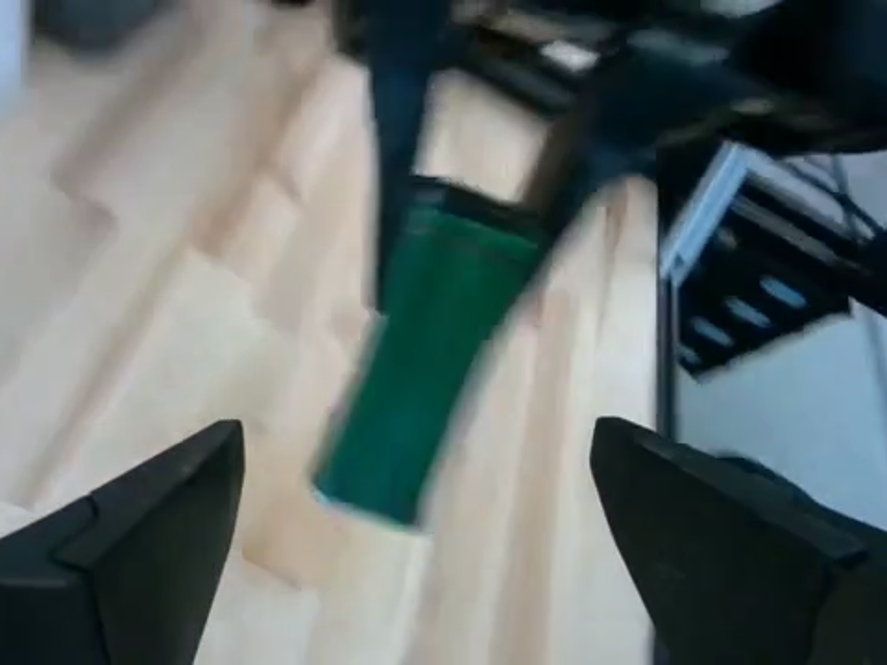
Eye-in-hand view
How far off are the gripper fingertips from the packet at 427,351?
Approximately 0.037 m.

